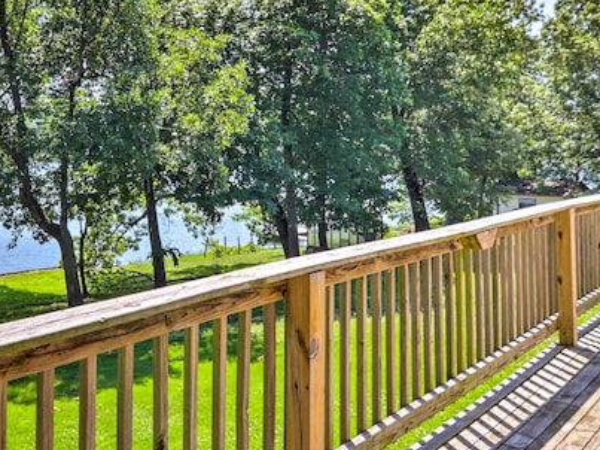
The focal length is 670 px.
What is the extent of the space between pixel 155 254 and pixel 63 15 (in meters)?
4.53

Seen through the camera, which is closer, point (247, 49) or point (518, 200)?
point (247, 49)

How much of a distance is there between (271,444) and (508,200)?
752 inches

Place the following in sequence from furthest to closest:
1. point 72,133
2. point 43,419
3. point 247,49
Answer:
point 247,49, point 72,133, point 43,419

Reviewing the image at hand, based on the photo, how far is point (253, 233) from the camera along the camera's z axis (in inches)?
610

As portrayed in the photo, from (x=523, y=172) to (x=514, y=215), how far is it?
48.4ft

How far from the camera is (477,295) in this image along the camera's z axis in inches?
151

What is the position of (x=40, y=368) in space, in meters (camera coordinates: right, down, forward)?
(-0.58, 0.32, 1.44)

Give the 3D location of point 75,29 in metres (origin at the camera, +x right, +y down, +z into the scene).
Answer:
(-3.32, -2.92, 9.34)

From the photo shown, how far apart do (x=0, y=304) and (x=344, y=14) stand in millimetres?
8359

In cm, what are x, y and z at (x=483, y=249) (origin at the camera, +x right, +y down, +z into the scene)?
(88, 10, 373)

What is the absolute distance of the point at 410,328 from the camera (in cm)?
324

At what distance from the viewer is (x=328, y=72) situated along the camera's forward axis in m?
12.1

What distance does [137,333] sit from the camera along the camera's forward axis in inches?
69.5

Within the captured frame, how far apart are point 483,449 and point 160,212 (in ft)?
37.4

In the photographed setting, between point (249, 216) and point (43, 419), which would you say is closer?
point (43, 419)

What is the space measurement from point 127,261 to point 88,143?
8104 mm

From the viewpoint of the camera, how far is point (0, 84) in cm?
904

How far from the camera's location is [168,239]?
1744 cm

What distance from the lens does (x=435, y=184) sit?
15391 mm

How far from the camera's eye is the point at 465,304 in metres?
3.79

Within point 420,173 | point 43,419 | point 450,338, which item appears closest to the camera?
point 43,419

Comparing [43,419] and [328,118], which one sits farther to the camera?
[328,118]
